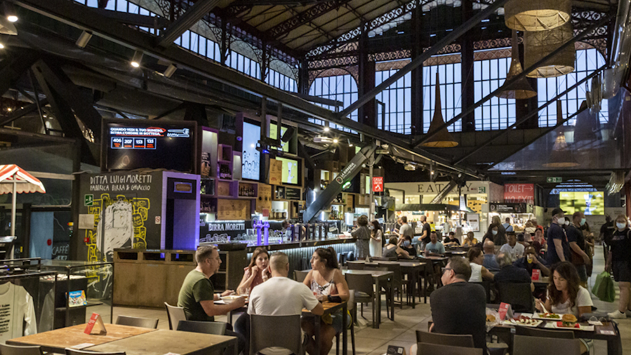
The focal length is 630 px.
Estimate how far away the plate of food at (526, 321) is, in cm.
471.5
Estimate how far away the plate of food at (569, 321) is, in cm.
464.1
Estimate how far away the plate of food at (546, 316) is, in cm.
496.1
